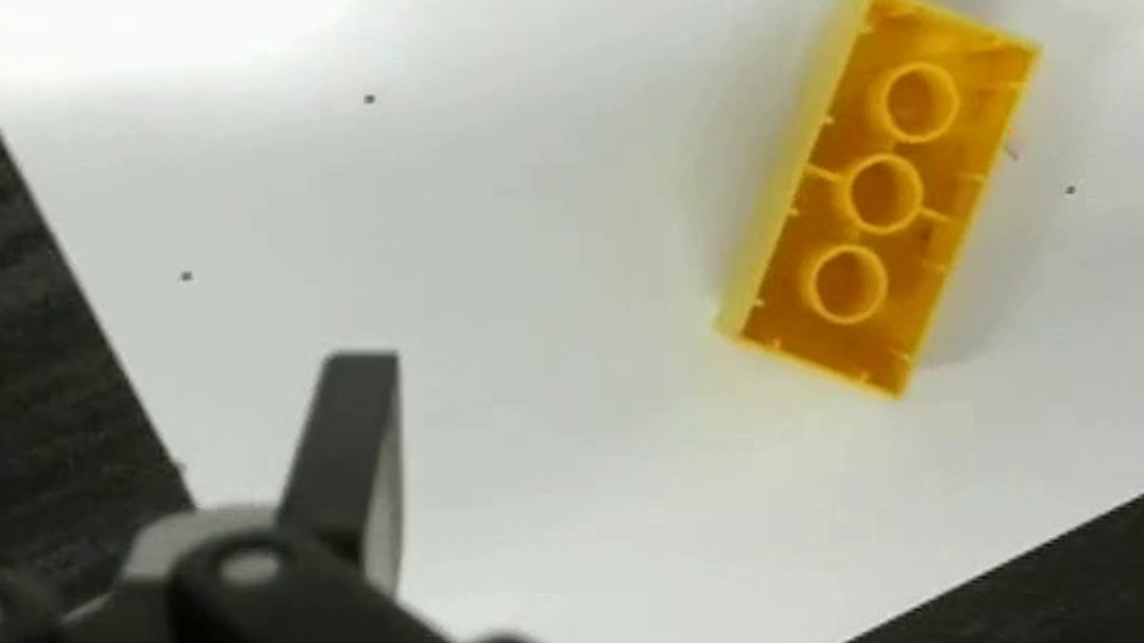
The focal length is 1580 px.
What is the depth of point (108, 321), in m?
0.285
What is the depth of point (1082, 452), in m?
0.302
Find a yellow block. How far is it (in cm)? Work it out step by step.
Pixel: (882, 188)
Opposite edges: (806, 364), (949, 8)
Size in the image = sqrt((949 - 806)^2 + (364 - 8)^2) = 384 px
True size ≈ 6.5 cm
Depth = focal length * true size / size in the image = 1580 * 6.5 / 384 = 26.7 cm
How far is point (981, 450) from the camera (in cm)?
30.0
